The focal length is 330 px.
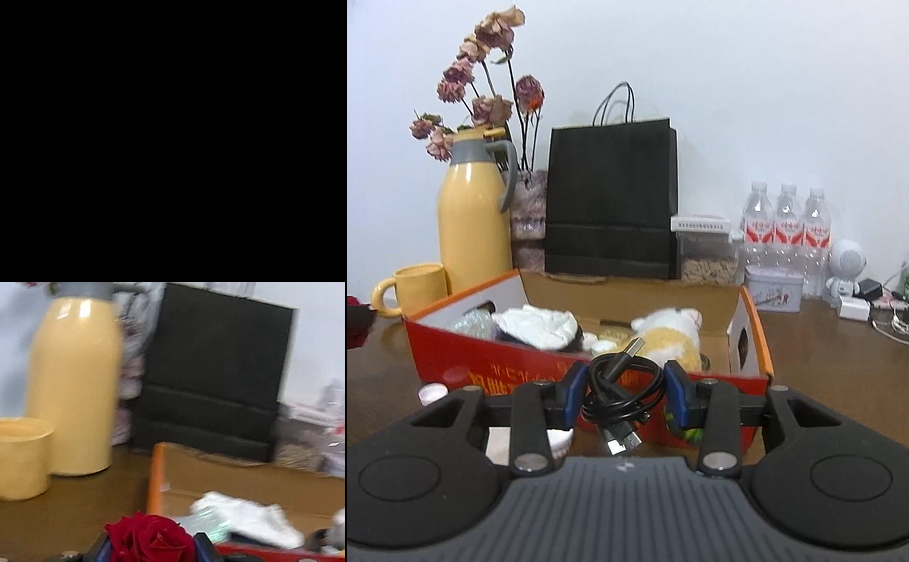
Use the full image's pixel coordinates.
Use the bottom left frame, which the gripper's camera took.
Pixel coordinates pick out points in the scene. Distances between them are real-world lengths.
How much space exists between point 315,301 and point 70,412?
582 mm

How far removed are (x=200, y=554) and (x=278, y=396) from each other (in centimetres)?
50.8

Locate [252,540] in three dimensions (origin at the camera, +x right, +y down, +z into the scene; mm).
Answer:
(77, 111, 288)

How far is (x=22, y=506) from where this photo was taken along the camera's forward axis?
1.111 feet

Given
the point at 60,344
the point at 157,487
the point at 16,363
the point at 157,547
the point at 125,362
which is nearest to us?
the point at 157,547

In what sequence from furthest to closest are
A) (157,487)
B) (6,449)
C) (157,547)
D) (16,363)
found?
(16,363), (6,449), (157,487), (157,547)

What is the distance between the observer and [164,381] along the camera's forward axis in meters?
0.591

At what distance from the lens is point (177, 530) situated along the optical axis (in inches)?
5.50

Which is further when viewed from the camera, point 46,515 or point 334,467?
point 334,467

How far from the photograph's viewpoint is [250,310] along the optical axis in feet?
1.849

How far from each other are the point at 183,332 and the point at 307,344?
0.984 feet

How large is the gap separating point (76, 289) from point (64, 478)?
0.881ft

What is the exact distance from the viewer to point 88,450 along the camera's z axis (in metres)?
0.451

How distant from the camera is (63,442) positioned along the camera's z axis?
43.0 cm

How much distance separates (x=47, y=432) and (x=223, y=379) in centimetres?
32.9

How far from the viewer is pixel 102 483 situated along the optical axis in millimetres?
446

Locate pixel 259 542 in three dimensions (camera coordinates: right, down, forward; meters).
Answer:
(0.084, 0.112, 0.286)

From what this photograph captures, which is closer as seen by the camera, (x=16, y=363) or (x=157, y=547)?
(x=157, y=547)

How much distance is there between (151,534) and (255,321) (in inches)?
20.33

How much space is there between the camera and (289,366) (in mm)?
688

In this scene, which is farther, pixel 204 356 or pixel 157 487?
pixel 204 356

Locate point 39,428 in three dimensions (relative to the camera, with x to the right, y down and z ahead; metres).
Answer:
(-0.175, 0.005, 0.404)

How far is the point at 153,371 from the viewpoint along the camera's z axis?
589 mm
